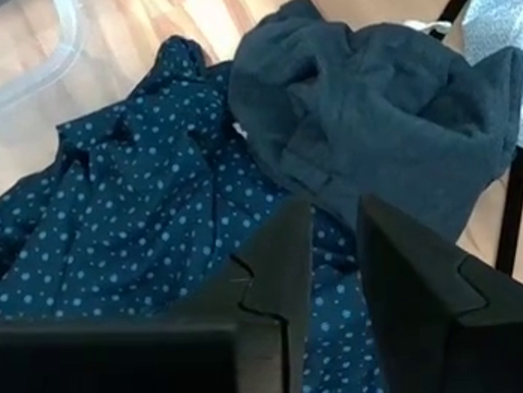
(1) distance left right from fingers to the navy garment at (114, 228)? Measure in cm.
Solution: Left by 13.8 centimetres
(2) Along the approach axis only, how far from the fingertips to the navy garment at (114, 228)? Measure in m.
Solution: 0.201 metres
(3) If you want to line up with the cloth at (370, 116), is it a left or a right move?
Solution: Right
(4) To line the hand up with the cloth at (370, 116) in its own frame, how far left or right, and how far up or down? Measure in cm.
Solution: Right by 3.5 centimetres / down by 3.7 centimetres
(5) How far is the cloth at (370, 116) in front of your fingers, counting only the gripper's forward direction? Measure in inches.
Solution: 7.5 inches
